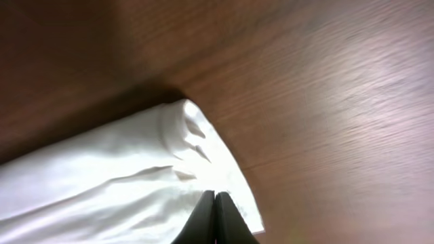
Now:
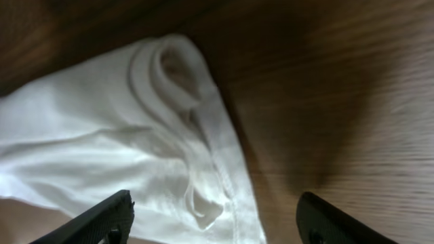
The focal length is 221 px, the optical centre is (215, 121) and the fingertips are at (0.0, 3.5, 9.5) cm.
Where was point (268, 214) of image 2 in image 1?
[258, 194]
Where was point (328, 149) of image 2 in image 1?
[288, 141]
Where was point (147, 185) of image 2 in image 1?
[163, 208]
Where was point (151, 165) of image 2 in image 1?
[164, 192]
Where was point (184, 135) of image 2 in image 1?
[198, 161]
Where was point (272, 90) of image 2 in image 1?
[247, 118]
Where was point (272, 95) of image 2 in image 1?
[248, 121]
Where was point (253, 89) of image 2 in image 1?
[235, 120]
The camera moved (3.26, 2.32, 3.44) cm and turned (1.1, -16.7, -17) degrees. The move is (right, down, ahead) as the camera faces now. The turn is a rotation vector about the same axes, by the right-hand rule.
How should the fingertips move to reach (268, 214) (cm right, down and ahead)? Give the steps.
Same point in image 1: (258, 194)
Lens distortion: small
Without the rotation = (258, 194) rotated by (-1.1, 16.7, 17) degrees = (303, 226)
Parallax in x = 303 - 268 = 35 px
Pixels from centre = 303 - 215 = 88 px
Depth = (focal length * move right - pixels from centre * move ahead) / parallax = (221 * 3.26 - 88 * 3.44) / 35 = (720.46 - 302.72) / 35 = 417.74 / 35 = 11.9 cm
Right of the camera = (x - centre x) * depth / focal length = (268 - 215) * 11.9 / 221 = 2.9 cm
Down from the camera = (y - centre y) * depth / focal length = (214 - 121) * 11.9 / 221 = 5.0 cm
From the fingertips = (right, down, depth) - fingertips = (2.9, 5.0, 11.9) - (0.0, 3.5, 9.5) = (2.9, 1.5, 2.4) cm
Between the fingers? no
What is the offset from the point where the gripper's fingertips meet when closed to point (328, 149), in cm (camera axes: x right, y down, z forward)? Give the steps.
Same point in image 1: (288, 141)
Lens distortion: small
Without the rotation = (288, 141) rotated by (-1.1, 16.7, 17) degrees = (357, 183)
Parallax in y = 183 - 149 = 34 px
Pixels from centre = 183 - 121 = 62 px
Depth = (focal length * move down - pixels from centre * move ahead) / parallax = (221 * 2.32 - 62 * 3.44) / 34 = (512.72 - 213.28) / 34 = 299.44 / 34 = 8.8 cm
Right of the camera = (x - centre x) * depth / focal length = (328 - 215) * 8.8 / 221 = 4.5 cm
Down from the camera = (y - centre y) * depth / focal length = (149 - 121) * 8.8 / 221 = 1.1 cm
From the fingertips = (right, down, depth) - fingertips = (4.5, 1.1, 8.8) - (0.0, 3.5, 9.5) = (4.5, -2.4, -0.7) cm
Between the fingers? no
